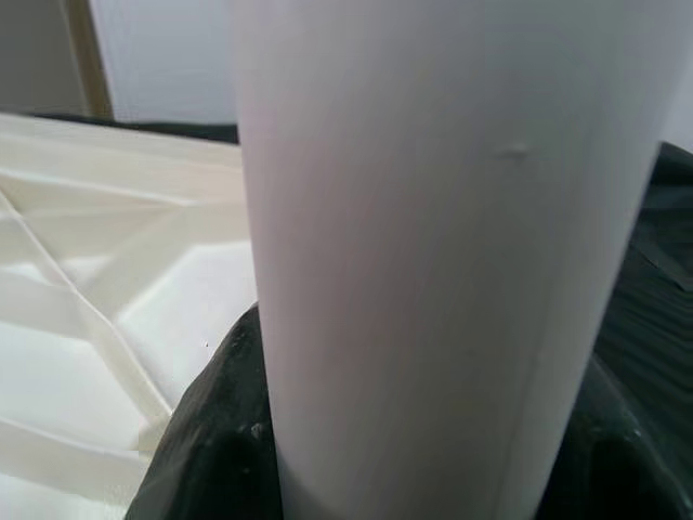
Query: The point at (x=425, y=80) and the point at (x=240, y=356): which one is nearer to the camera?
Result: point at (x=425, y=80)
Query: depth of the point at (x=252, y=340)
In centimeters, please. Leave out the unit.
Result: 6.8
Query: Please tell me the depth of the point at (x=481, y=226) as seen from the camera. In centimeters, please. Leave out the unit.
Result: 4.9
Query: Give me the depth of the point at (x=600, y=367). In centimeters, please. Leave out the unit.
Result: 6.5
